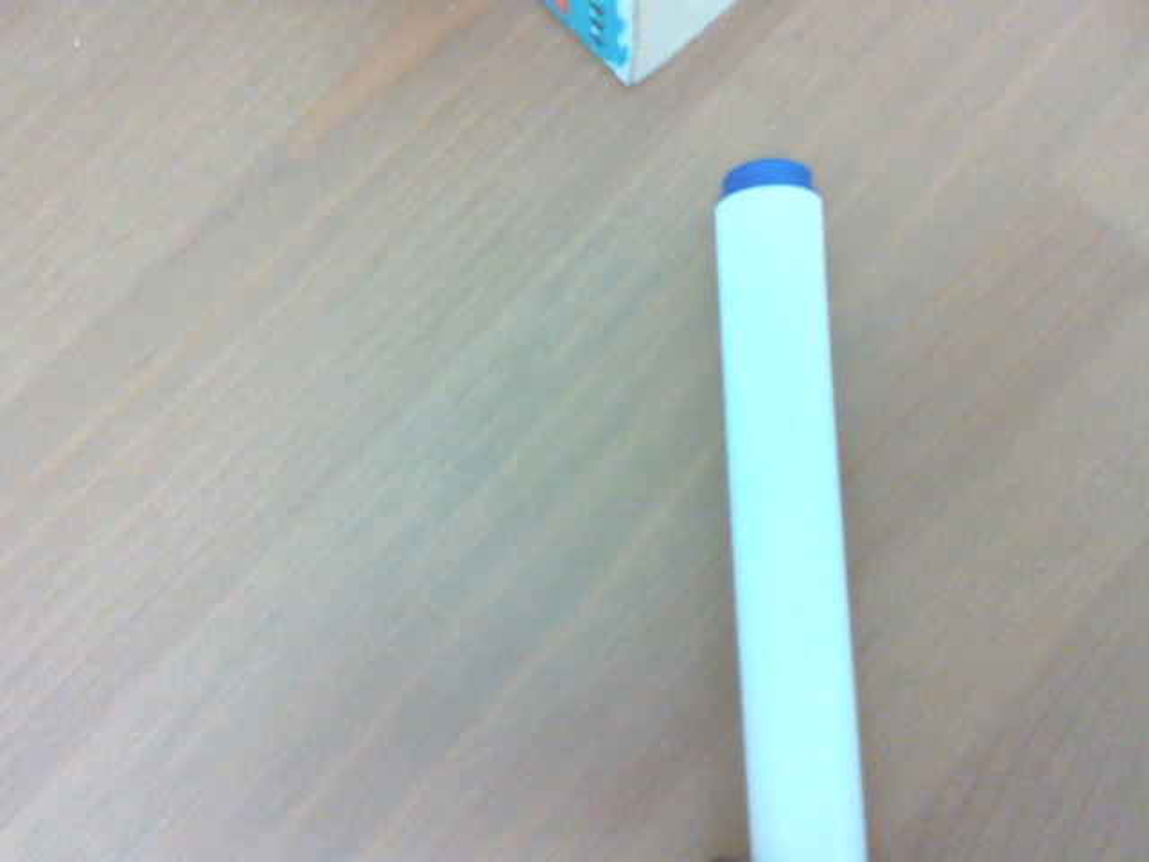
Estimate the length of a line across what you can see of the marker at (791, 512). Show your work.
Actual size: about 1.4 cm
Endpoints: (731, 516), (840, 509)
Size in pixels = sqrt((840 - 731)^2 + (516 - 509)^2) = 109 px
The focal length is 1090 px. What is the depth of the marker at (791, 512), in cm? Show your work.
Distance = focal length * actual size / size in pixels = 1090 * 1.4 / 109 = 14.0 cm
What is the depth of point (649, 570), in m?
0.157
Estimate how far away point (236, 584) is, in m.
0.159
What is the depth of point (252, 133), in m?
0.170
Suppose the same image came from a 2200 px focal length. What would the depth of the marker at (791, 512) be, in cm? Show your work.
Distance = focal length * actual size / size in pixels = 2200 * 1.4 / 109 = 28.3 cm
